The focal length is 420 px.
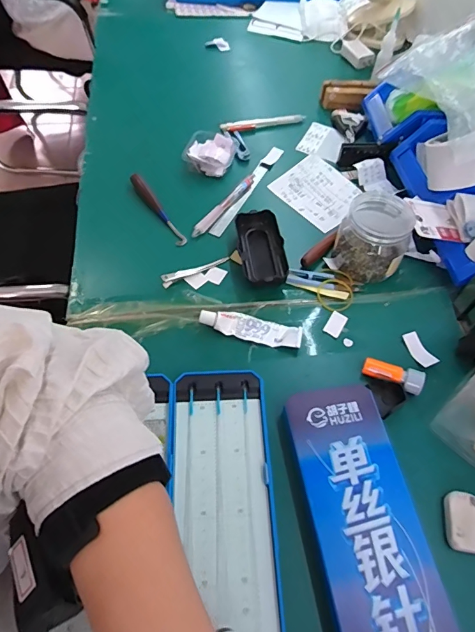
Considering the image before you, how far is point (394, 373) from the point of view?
424mm

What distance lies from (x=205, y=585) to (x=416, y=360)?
0.301 metres

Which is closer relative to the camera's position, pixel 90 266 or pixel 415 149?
pixel 90 266

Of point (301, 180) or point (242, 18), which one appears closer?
point (301, 180)

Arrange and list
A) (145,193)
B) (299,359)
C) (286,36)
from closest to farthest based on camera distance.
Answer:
(299,359) → (145,193) → (286,36)

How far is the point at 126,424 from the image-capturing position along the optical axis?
27.8cm

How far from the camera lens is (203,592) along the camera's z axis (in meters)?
0.328

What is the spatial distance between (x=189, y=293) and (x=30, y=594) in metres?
0.316

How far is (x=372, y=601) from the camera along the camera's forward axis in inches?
12.11

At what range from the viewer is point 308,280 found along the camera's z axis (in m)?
0.506

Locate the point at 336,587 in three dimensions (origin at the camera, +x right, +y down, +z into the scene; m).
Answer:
(0.076, 0.208, 0.315)

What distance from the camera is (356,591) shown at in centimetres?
31.3

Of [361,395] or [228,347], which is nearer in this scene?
[361,395]

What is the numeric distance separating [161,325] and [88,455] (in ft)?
0.741

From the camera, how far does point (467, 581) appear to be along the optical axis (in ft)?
1.146

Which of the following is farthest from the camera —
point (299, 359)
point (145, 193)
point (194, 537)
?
point (145, 193)

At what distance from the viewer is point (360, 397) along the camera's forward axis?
0.403 m

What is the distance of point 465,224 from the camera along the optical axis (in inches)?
19.48

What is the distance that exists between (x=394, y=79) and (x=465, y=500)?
531 millimetres

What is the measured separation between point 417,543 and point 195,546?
0.182 meters

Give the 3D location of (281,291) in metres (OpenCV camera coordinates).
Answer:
(0.052, -0.028, 0.495)

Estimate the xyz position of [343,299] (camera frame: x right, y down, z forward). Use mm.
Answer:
(124, -19, 492)

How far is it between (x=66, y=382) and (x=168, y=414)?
0.155 m
